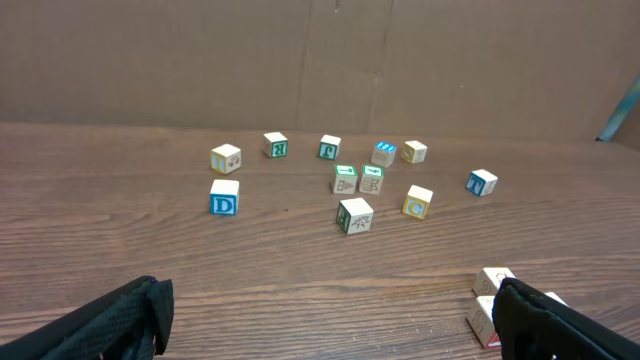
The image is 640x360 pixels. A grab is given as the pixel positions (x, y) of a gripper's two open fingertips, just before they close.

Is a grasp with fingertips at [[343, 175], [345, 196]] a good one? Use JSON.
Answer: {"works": true}

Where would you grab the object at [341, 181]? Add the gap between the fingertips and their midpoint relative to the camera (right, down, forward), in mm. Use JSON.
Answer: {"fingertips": [[331, 172], [334, 196]], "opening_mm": 64, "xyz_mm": [17, 4, 465]}

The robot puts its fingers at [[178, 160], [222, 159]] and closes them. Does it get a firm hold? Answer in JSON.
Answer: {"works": false, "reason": "finger_hits_object"}

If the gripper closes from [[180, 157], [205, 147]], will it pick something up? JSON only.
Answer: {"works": false, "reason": "misses"}

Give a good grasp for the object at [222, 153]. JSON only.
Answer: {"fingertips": [[203, 164], [246, 164]]}

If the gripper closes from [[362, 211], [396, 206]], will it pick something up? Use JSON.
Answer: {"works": false, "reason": "misses"}

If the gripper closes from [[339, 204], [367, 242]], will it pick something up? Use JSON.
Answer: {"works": true}

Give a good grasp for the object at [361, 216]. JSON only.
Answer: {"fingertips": [[335, 206], [352, 242]]}

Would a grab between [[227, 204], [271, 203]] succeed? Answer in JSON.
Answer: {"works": false, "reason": "finger_hits_object"}

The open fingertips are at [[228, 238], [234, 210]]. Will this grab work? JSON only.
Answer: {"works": false, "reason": "finger_hits_object"}

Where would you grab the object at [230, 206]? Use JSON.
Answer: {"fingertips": [[203, 202], [247, 204]]}

